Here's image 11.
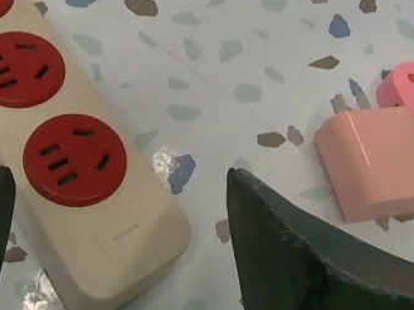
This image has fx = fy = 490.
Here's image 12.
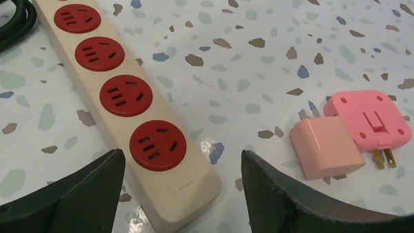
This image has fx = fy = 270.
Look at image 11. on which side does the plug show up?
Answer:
Right.
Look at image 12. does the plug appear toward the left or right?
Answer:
Right.
